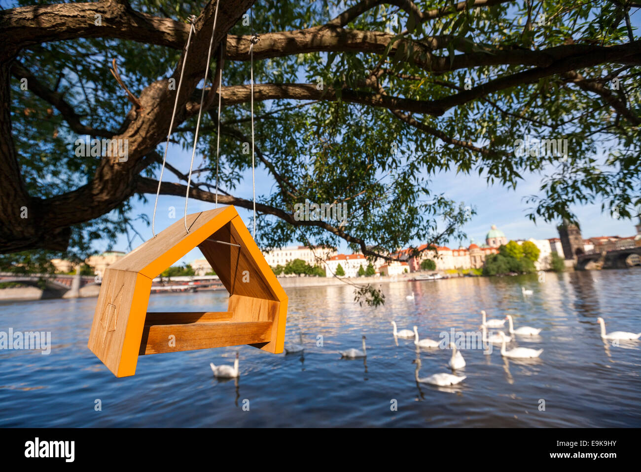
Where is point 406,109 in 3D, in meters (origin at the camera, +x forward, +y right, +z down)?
(3.58, 0.88, -1.30)

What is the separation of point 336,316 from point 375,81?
81.7 ft

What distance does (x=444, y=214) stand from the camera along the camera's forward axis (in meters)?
6.61

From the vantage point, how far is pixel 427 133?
486cm

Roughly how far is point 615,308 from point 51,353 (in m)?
33.0

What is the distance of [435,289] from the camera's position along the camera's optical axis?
53688 millimetres

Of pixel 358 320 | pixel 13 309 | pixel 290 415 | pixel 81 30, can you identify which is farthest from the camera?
pixel 13 309

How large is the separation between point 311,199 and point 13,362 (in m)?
18.6

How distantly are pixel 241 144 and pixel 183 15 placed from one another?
7.61ft

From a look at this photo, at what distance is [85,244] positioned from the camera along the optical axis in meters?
6.43

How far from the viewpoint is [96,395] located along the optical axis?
34.7 feet

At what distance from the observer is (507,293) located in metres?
39.1

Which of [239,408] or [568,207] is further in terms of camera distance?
[239,408]

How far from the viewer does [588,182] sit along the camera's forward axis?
470cm

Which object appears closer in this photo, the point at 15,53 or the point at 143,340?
the point at 143,340

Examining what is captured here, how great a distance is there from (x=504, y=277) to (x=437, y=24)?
278 feet

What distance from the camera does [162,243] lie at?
185 cm

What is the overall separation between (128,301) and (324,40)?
7.91ft

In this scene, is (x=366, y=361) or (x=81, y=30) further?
(x=366, y=361)

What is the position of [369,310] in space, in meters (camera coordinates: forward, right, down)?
(29.16, 4.05, 6.23)

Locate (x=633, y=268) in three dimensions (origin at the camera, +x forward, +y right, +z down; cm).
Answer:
(6500, 5817, 610)

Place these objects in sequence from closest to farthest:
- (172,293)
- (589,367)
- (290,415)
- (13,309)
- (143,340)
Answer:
(143,340), (290,415), (589,367), (13,309), (172,293)

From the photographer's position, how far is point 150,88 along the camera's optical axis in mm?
3250
